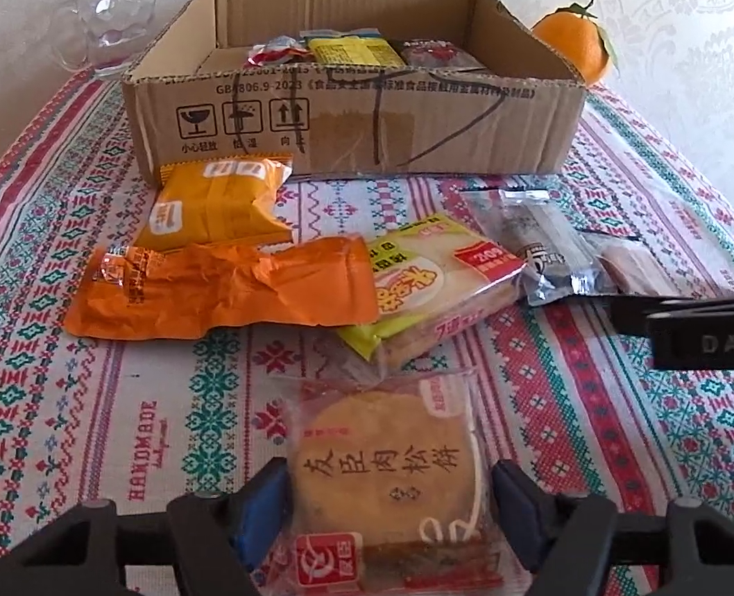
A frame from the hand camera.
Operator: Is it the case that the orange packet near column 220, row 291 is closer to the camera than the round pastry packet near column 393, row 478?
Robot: no
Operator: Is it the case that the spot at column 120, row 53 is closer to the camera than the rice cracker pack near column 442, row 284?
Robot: no
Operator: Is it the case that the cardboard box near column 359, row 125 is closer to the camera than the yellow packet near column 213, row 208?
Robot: no
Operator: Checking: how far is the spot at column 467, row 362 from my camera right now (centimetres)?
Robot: Approximately 20.1 centimetres.
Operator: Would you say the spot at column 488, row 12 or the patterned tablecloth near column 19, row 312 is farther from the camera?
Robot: The spot at column 488, row 12 is the more distant one.
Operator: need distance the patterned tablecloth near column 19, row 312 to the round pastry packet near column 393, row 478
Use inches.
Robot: Estimated: 7.7 inches.
